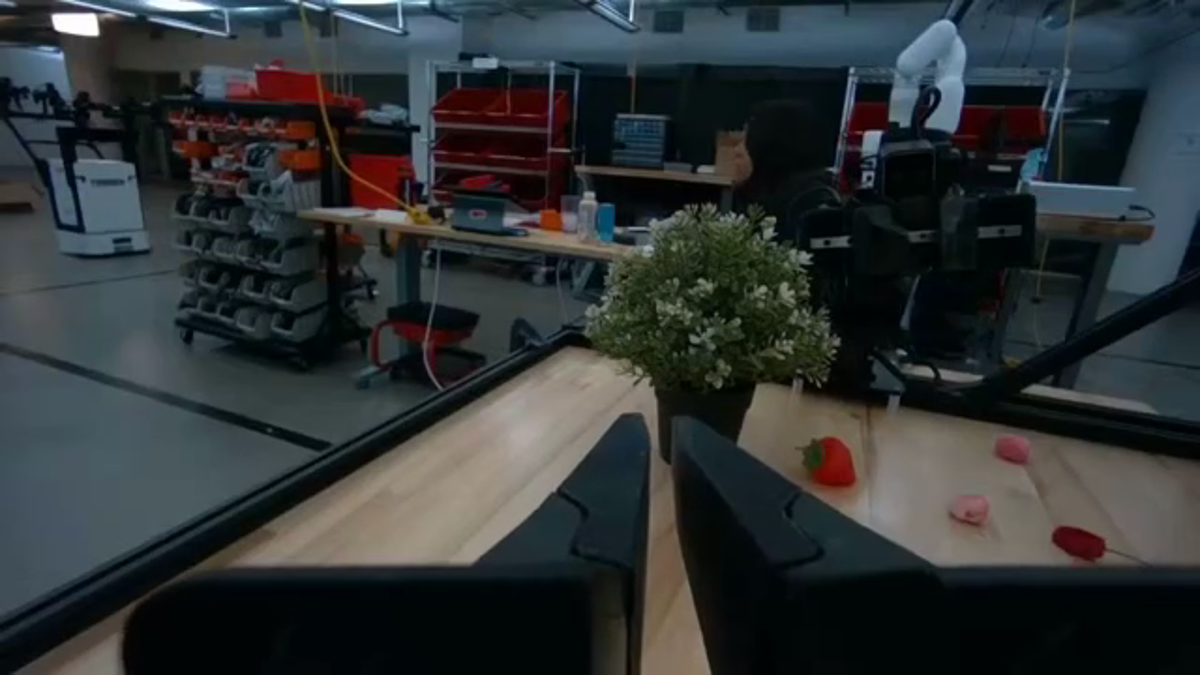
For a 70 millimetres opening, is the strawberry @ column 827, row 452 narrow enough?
yes
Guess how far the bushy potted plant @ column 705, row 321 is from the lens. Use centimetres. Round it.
around 48 centimetres
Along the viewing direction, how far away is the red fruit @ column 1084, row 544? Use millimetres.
around 443 millimetres
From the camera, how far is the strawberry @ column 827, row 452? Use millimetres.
around 527 millimetres
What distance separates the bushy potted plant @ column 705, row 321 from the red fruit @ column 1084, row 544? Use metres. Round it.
around 0.32 metres
